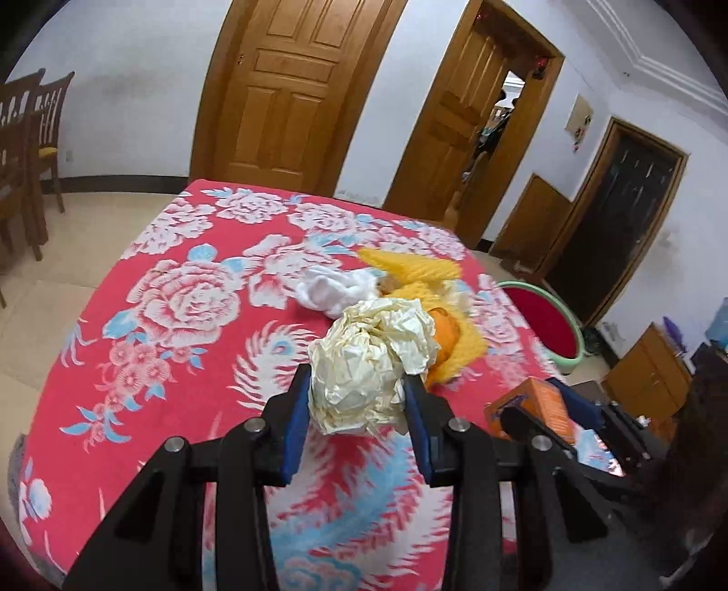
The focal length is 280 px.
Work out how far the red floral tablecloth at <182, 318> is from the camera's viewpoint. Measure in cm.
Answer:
19.3 cm
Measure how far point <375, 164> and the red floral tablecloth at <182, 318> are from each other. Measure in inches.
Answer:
68.3 in
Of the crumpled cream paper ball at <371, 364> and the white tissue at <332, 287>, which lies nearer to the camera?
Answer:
The crumpled cream paper ball
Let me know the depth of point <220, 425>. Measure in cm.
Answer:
14.4 cm
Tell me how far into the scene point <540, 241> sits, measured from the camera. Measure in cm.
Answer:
234.6 cm
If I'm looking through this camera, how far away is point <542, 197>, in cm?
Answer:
200.1 cm
